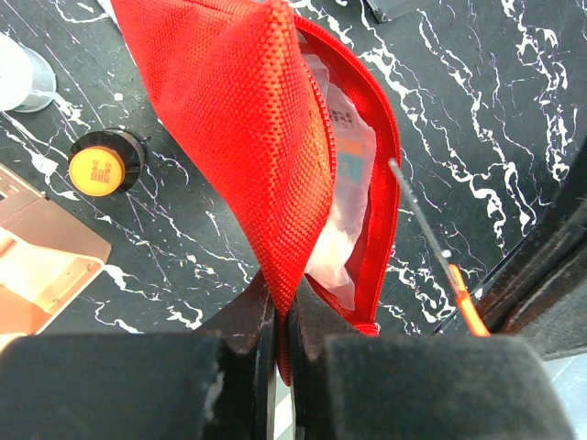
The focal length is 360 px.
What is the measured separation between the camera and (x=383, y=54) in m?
0.34

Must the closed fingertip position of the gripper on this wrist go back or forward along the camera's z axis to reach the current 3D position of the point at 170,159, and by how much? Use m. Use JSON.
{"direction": "forward", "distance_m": 0.164}

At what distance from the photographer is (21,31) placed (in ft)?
0.84

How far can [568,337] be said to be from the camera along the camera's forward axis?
99 mm

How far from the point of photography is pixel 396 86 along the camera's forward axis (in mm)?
359

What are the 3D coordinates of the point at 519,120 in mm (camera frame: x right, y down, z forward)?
(274, -120, 418)

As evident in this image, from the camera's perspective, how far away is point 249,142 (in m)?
0.08

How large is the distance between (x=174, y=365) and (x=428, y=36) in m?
0.41

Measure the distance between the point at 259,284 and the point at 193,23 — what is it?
78 mm

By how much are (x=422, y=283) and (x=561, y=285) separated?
1.186ft

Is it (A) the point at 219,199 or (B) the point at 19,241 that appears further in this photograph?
(A) the point at 219,199

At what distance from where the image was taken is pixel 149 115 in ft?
0.98

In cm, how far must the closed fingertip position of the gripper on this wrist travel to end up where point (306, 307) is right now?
5.7

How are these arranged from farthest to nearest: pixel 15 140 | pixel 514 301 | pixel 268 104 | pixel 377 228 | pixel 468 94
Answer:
pixel 468 94
pixel 15 140
pixel 377 228
pixel 514 301
pixel 268 104

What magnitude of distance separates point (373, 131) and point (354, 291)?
0.270 ft

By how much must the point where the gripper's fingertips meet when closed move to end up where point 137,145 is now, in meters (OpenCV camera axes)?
(-0.116, -0.080, 0.132)

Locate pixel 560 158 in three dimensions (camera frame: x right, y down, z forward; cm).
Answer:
(35.1, -8.2, 45.5)

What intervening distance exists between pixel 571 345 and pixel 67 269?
13.50 inches

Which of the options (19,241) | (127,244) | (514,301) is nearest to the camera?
(514,301)

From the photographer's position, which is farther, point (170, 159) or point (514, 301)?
point (170, 159)

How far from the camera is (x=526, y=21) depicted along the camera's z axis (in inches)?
15.08

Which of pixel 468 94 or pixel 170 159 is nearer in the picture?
pixel 170 159

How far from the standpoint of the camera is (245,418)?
0.186 ft

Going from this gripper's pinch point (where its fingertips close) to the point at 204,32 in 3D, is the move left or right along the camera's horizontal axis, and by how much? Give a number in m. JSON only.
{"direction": "left", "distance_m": 0.020}

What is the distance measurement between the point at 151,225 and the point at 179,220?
24mm

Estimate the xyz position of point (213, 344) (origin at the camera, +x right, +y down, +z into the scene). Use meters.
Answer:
(-0.007, 0.012, 0.036)

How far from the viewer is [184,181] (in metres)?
0.32
